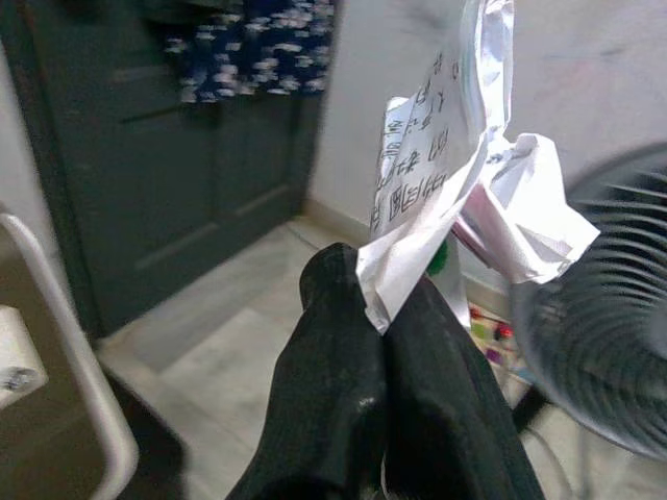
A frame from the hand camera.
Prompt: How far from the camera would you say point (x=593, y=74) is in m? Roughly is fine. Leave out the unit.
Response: 0.90

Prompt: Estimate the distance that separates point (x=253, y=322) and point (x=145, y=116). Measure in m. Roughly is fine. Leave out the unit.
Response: 0.54

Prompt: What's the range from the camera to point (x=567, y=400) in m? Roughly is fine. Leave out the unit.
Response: 0.36

